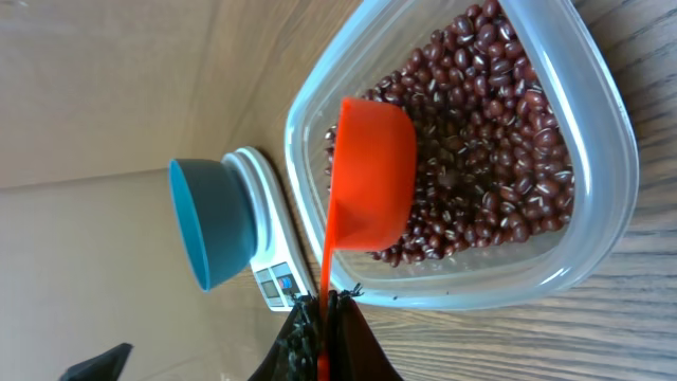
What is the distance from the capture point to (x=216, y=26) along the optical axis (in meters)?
0.498

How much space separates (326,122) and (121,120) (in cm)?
70.4

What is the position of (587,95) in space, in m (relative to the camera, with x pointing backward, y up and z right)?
(-0.079, 0.022, 0.059)

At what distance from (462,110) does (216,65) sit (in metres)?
0.486

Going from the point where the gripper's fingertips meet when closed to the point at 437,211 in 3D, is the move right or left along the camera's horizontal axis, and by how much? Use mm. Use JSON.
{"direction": "right", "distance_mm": 47}

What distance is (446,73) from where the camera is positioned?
0.465 feet

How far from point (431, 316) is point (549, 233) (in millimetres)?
138

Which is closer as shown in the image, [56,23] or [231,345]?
[56,23]

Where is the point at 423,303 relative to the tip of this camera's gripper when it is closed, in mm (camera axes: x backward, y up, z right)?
(-40, -10, 35)

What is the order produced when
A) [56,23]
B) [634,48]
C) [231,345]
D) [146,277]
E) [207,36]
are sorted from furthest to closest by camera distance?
[146,277]
[231,345]
[207,36]
[56,23]
[634,48]

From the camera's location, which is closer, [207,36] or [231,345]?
[207,36]

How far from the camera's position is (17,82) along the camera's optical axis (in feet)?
1.724

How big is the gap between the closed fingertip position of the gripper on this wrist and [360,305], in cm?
23.5

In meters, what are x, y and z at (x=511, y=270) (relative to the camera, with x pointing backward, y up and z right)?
(-0.106, -0.025, 0.055)

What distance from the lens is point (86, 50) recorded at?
501 mm

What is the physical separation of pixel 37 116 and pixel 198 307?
0.731 metres

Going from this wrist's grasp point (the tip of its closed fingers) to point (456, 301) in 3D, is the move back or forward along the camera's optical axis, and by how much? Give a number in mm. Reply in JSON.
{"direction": "forward", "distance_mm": 28}

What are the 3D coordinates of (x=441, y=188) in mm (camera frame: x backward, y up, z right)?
(-156, 0, 48)

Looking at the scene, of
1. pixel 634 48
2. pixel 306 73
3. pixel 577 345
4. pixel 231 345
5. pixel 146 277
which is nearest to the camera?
pixel 634 48

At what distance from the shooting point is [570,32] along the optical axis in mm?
80

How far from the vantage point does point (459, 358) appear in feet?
0.741

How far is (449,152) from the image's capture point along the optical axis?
151 mm

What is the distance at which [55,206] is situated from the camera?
970mm

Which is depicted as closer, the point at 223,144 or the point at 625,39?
the point at 625,39

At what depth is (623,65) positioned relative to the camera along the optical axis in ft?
0.414

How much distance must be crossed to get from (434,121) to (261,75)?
0.297 metres

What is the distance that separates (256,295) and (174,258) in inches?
25.63
